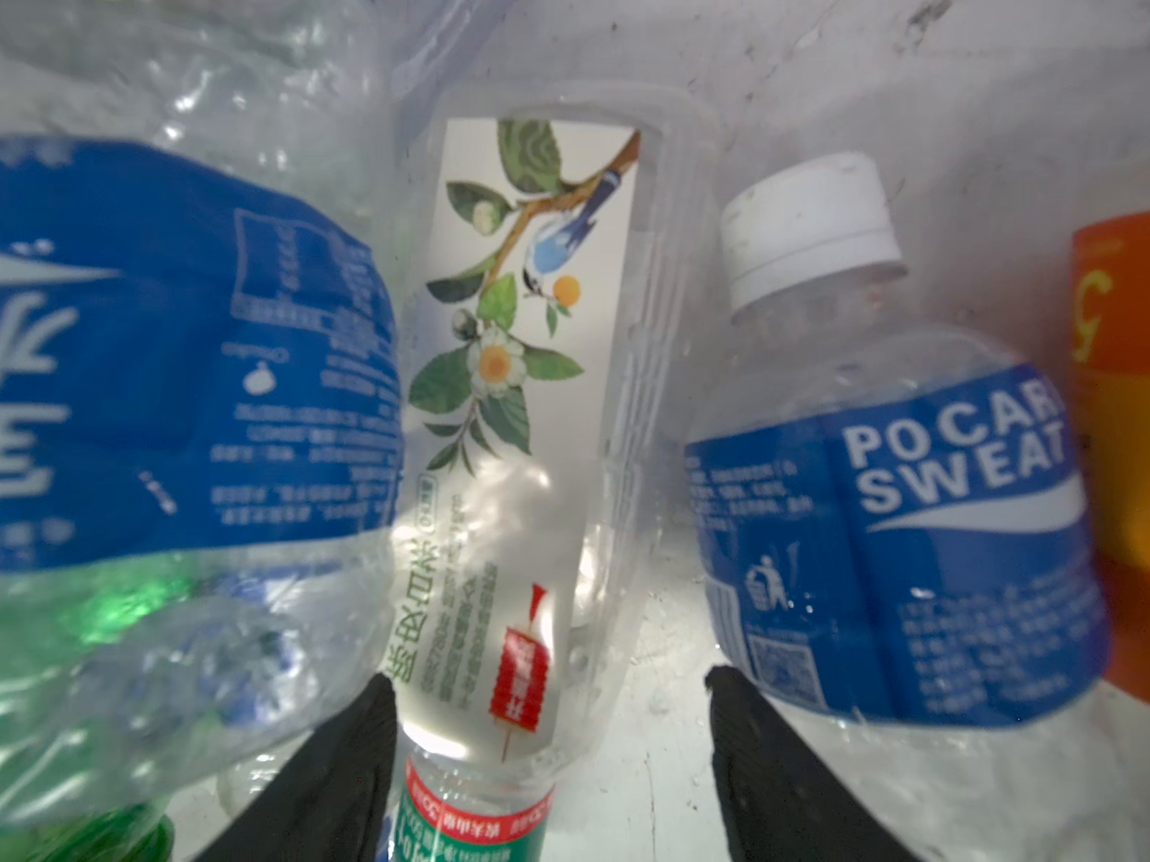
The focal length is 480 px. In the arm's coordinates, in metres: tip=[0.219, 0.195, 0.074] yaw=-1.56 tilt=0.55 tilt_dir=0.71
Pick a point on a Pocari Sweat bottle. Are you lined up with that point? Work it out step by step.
Pocari Sweat bottle: at (906, 603)
Where the gripper would land: (543, 690)
Gap right in the picture ≈ 0.059 m
Gap up in the picture ≈ 0.025 m
Picture right, in the arm's axes = (cos(yaw), sin(yaw)) = (cos(-1.56), sin(-1.56)) = (0.011, -1.000)
Picture up, in the arm's axes = (-sin(yaw), cos(yaw)) = (1.000, 0.011)
Move = gap right × picture right + gap up × picture up = 0.059 × (0.011, -1.000) + 0.025 × (1.000, 0.011) = (0.026, -0.059) m
Goal = tip + move = (0.219, 0.195) + (0.026, -0.059) = (0.245, 0.136) m
Distance to move = √(0.026² + (-0.059)²) = 0.064 m
Lined up (within 0.02 m)? 0.064 ≥ 0.02, so no
